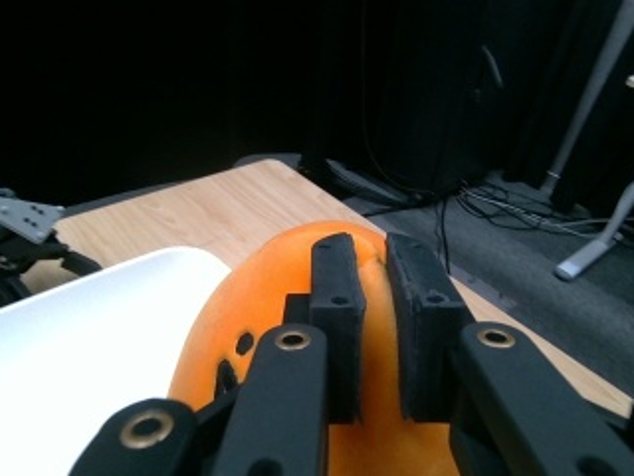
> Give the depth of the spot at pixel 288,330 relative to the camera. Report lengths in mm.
Close to 71 millimeters.
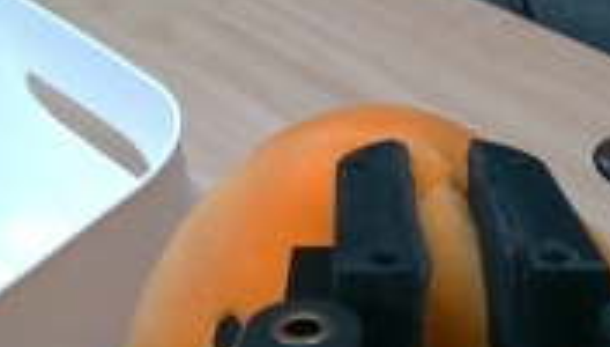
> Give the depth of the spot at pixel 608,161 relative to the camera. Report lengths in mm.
Close to 427 millimeters.
